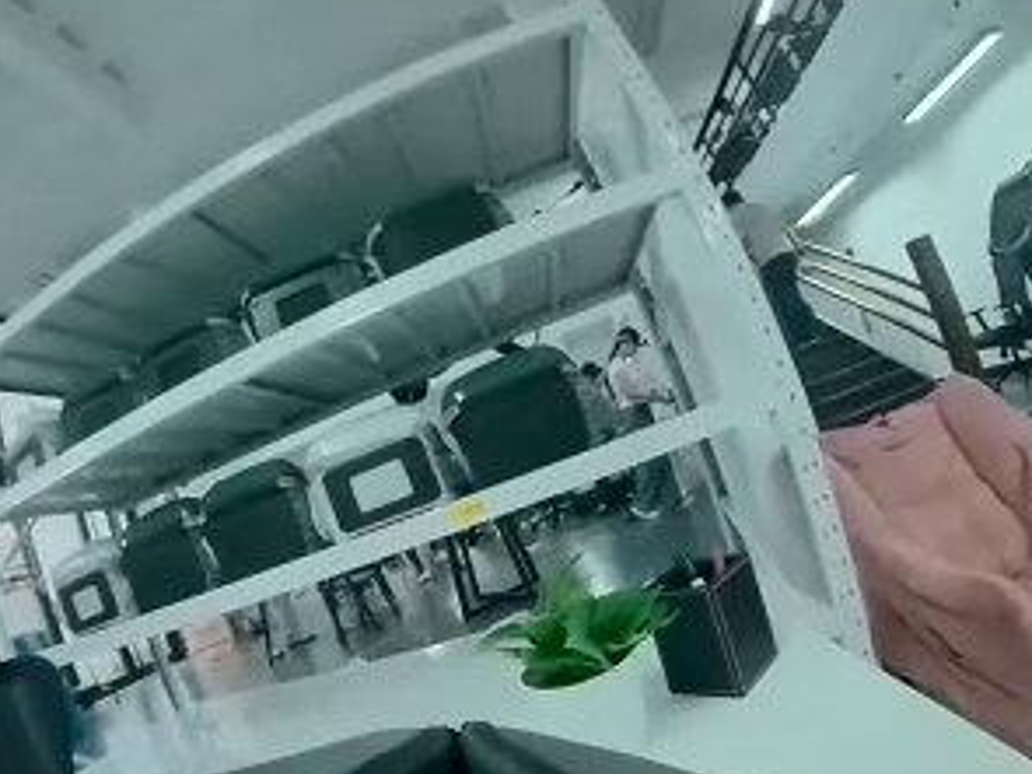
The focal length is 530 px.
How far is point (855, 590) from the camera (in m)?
0.823
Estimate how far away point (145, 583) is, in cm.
127.3
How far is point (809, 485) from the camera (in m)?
0.836
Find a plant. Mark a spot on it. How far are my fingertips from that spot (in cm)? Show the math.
Where the fingertips would meet: pixel (422, 711), depth ≈ 10.7 cm
Plant: pixel (589, 628), depth ≈ 46.2 cm
Ahead = object depth - fingertip depth = 46.2 - 10.7 = 35.5 cm
Right of the fingertips ≈ 12.9 cm
Down from the fingertips ≈ 9.9 cm
Total distance = √(ahead² + right² + down²) = √(35.5² + 12.9² + 9.9²) = 39.0 cm
